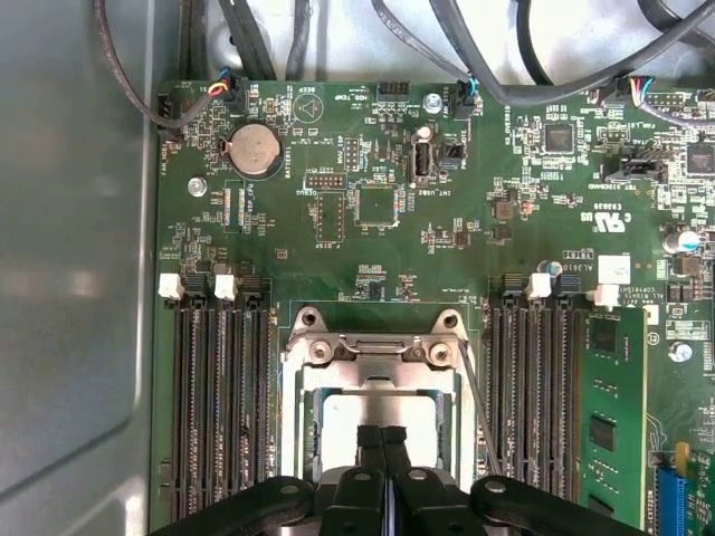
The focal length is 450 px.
> Which is at a greater distance from the camera, the point at <213, 20> or the cpu cover at <380, 372>?
the point at <213, 20>
> Find the distance between the point at <213, 20> and the point at <28, 96>.
10.8 cm
> Please identify which of the point at <28, 96> and the point at <675, 103> is nearest the camera.
the point at <28, 96>
